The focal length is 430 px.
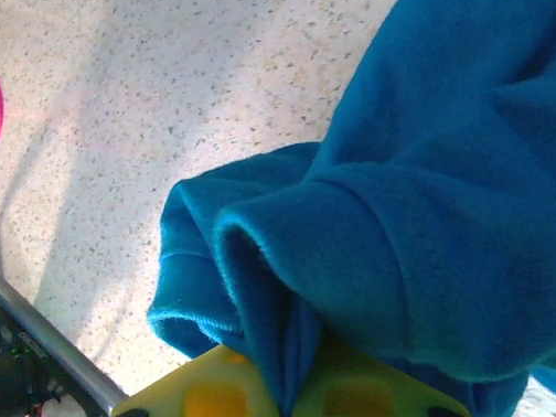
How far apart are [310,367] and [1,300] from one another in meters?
0.44

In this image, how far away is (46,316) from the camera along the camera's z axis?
1.218ft

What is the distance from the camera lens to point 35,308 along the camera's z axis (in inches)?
15.11

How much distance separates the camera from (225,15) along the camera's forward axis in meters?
0.23

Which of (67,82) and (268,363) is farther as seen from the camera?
(67,82)

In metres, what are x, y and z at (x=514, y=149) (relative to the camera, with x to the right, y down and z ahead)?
(0.061, -0.015, 0.109)

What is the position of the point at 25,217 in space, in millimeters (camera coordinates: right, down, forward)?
(-222, 8, 379)

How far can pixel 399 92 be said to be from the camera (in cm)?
13.0

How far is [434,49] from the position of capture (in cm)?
13.1

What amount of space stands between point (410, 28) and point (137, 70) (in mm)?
194

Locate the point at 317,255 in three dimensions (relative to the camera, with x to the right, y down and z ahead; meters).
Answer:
(0.006, 0.007, 0.069)

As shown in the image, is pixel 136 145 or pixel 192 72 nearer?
pixel 192 72

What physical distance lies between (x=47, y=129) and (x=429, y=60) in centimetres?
31.6

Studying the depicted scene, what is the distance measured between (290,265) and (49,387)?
371mm

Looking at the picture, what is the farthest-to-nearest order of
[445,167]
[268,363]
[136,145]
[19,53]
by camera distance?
[19,53] > [136,145] > [445,167] > [268,363]

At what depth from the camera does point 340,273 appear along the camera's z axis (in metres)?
0.07

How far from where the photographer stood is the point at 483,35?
0.13m

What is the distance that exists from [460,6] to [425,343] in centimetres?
10.6

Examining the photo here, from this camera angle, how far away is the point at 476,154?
0.11m

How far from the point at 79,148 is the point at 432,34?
0.27 m

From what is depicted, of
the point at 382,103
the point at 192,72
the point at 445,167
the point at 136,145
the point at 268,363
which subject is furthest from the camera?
the point at 136,145

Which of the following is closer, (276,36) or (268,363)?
(268,363)

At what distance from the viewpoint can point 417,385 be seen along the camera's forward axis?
0.226 feet
